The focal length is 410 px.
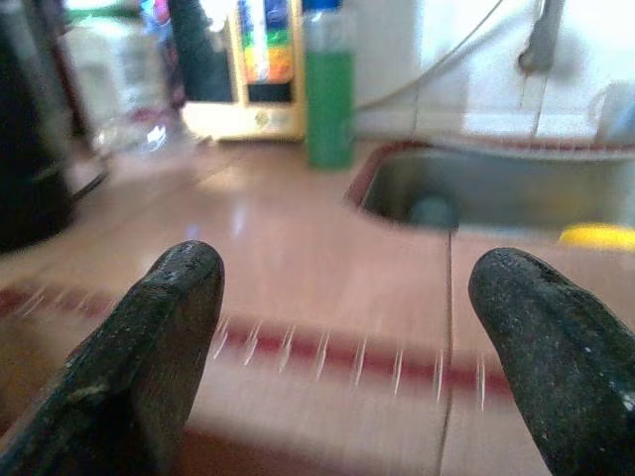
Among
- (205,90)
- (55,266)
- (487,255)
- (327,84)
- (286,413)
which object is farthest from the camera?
(205,90)

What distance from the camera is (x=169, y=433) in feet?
0.23

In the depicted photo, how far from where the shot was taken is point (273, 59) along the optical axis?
0.51 metres

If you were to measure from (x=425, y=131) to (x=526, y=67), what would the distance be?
17.0 cm

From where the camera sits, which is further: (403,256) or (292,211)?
(292,211)

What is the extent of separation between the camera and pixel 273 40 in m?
0.49

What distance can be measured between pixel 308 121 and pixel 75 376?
0.43m

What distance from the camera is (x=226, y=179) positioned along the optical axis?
1.532 feet

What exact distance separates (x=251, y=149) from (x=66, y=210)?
0.29 m

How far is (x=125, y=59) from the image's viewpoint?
0.56m

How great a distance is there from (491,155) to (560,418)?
1.868 ft

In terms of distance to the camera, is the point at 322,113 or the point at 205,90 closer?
the point at 322,113

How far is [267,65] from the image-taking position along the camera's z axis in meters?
0.51

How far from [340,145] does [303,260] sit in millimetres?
210

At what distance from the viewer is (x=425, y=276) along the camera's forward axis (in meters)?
0.27

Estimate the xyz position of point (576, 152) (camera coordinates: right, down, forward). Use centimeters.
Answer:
(35.2, -11.4, 55.0)

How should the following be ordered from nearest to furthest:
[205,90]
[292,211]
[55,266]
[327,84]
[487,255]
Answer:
[487,255], [55,266], [292,211], [327,84], [205,90]

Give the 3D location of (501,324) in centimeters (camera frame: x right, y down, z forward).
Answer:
(4.0, 2.0, 8.9)

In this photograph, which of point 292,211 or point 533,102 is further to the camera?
point 533,102

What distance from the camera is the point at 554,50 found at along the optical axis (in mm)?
582

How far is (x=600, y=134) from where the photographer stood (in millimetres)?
581

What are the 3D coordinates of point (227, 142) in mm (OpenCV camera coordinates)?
(-140, -137, 591)

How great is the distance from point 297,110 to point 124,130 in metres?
0.24
